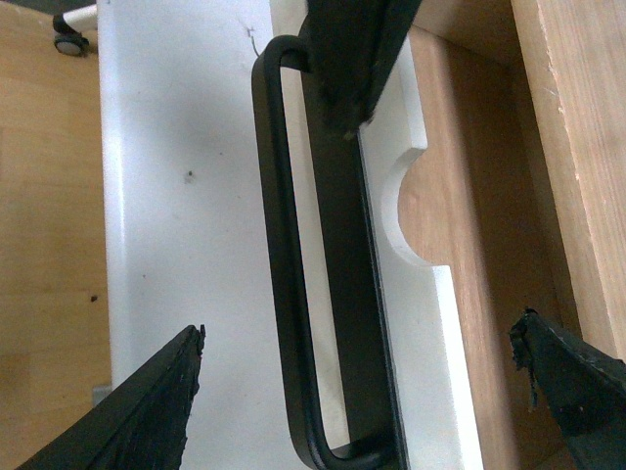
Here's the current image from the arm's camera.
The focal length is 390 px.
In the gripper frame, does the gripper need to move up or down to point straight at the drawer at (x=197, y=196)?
Down.

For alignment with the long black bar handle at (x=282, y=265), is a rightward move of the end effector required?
Nope.

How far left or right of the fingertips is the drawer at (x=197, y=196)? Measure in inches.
Left: 3.8in.

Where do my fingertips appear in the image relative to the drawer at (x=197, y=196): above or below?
Below.

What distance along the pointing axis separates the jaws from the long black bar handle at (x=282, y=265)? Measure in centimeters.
3.9cm.

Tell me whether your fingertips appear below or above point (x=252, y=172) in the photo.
Below.

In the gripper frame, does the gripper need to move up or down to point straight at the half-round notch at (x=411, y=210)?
Down.

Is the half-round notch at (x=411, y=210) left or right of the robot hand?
Right.

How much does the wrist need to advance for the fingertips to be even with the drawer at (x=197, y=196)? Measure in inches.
7.6in.

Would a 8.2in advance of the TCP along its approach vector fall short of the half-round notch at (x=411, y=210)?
Nope.

